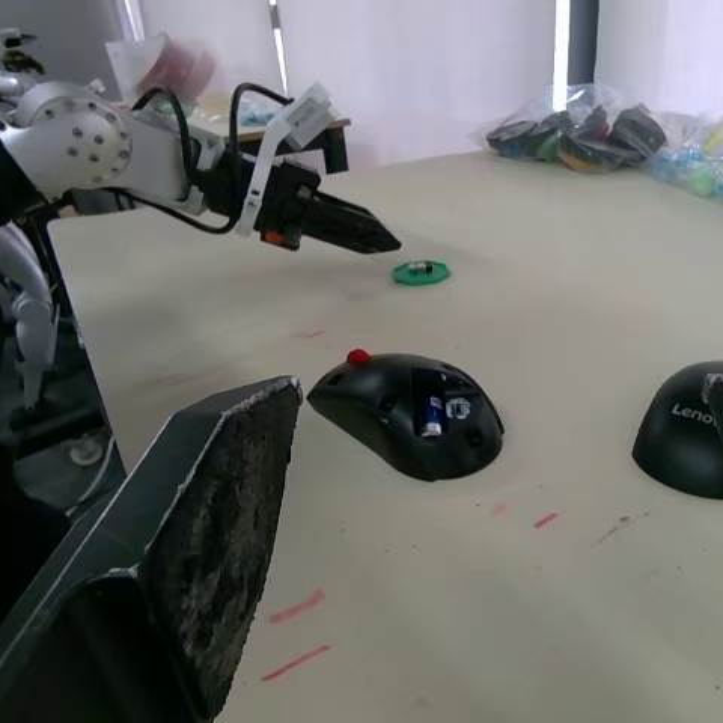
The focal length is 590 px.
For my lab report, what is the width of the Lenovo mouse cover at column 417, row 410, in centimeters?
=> 5.7 centimetres
